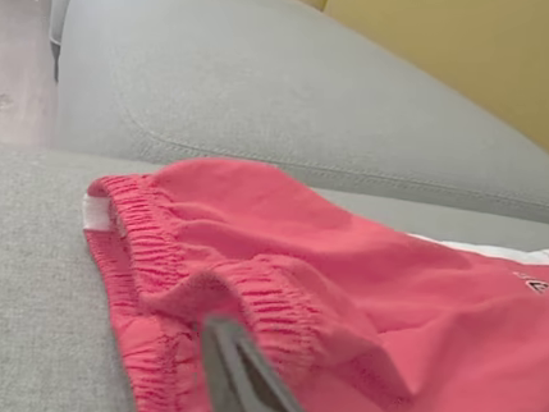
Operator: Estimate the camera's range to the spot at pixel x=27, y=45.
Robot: approx. 200 cm
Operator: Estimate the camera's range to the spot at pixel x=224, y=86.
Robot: approx. 70 cm
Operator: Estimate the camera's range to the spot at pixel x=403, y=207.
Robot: approx. 48 cm
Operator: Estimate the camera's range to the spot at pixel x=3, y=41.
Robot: approx. 196 cm
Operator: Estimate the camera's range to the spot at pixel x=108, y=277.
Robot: approx. 26 cm
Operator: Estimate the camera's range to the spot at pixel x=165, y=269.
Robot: approx. 23 cm
